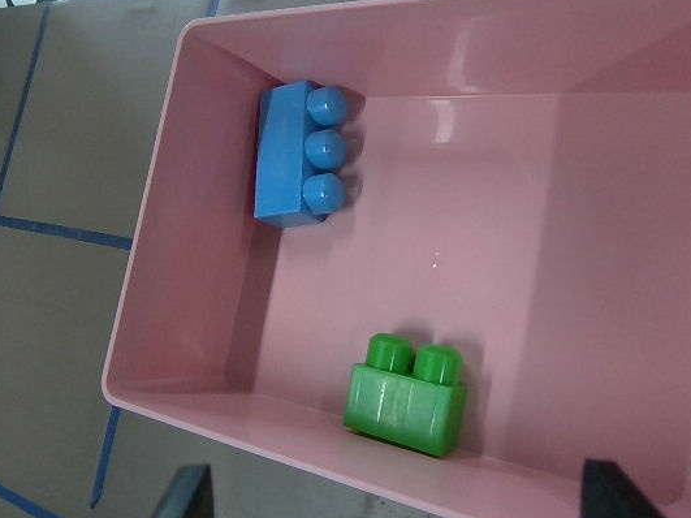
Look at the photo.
Prompt: Distance, the point at (610, 284) to the point at (202, 477), in centimetres? Use a full sentence.
Response: A string stretched from the point at (610, 284) to the point at (202, 477) would measure 27 centimeters.

Prompt: Let me know the depth of the point at (320, 353). Report lengths in centimetres. Use a full sentence.
Response: The camera is separated from the point at (320, 353) by 41 centimeters.

Prompt: Is the point at (119, 24) less than 80 centimeters from the camera? Reply YES or NO.
Response: YES

Prompt: Answer this for the image: the point at (61, 119) closer to the camera than the point at (202, 477)? Reply YES or NO.
Response: NO

Prompt: Could you figure out which of the point at (610, 284) and the point at (143, 145) is farther away? Use a full sentence.
Response: In terms of distance to the camera, between the point at (610, 284) and the point at (143, 145) the larger belongs to the point at (143, 145).

Prompt: the depth at the point at (119, 18), in centimetres? Use a full sentence.
Response: The estimated depth of the point at (119, 18) from the camera is 56 centimeters.

Prompt: Distance between the point at (119, 24) and the point at (320, 353) please
Report lengths in centimetres. Use a full sentence.
Response: A string stretched from the point at (119, 24) to the point at (320, 353) would measure 38 centimeters.

